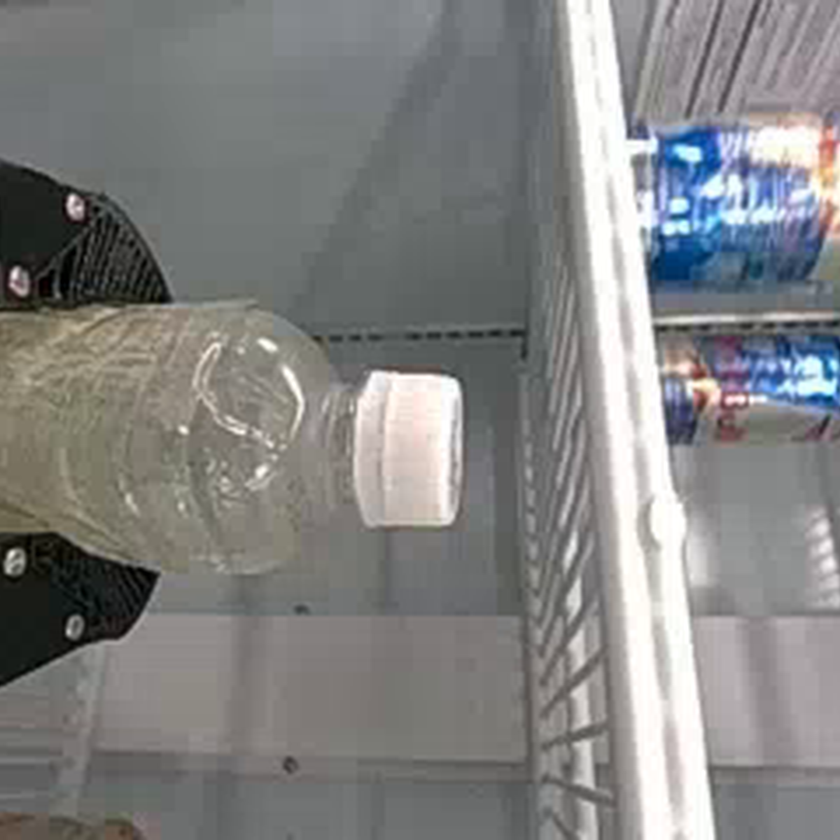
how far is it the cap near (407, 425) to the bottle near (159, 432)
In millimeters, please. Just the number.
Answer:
44
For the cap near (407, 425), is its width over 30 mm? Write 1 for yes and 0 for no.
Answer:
0
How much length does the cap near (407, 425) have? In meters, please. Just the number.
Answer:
0.029
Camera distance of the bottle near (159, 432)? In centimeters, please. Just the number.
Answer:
13.5
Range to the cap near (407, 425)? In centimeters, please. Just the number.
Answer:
14.0
